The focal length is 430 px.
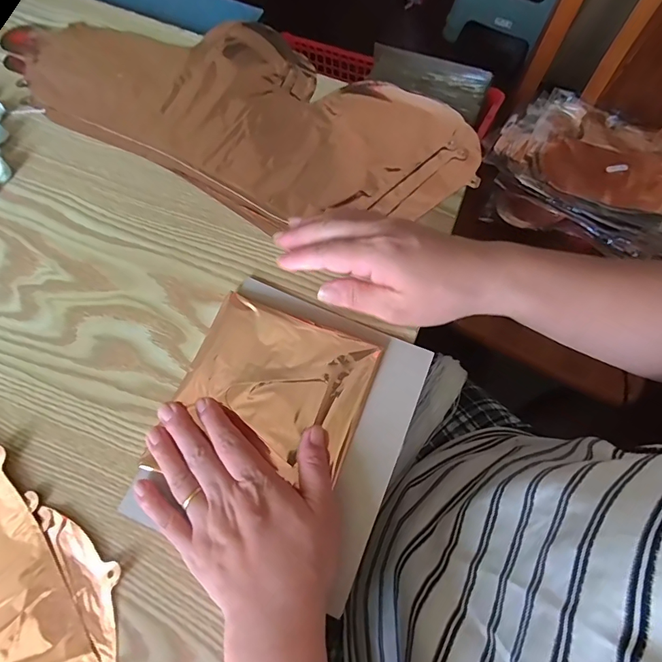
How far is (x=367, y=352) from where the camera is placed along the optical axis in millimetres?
333

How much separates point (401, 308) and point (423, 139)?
8.85 inches

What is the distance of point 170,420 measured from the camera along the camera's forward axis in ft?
1.004

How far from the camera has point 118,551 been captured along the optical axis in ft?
0.948

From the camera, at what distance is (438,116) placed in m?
0.429

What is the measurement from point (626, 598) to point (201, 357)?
0.952 ft

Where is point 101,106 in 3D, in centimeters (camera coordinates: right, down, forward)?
(-22.5, -22.0, 41.7)

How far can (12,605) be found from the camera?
0.899 feet

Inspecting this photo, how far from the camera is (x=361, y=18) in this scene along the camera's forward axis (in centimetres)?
187.7

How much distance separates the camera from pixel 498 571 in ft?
0.924

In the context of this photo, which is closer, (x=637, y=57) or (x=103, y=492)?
(x=103, y=492)

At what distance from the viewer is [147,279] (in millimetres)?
357

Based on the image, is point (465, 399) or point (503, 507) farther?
point (465, 399)

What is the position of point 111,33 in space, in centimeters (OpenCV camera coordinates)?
(-23.1, -31.4, 44.7)

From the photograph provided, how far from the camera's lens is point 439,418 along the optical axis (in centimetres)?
50.1

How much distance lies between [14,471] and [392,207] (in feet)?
1.176

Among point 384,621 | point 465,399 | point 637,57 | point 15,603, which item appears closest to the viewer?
point 15,603

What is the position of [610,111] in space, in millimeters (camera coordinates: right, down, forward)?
(499, -391, 756)

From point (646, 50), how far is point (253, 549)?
0.921 m

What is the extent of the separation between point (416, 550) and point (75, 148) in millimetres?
469

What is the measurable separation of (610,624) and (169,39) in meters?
0.587

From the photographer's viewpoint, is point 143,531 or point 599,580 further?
point 143,531

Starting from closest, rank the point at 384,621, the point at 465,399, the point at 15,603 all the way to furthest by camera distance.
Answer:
the point at 15,603, the point at 384,621, the point at 465,399
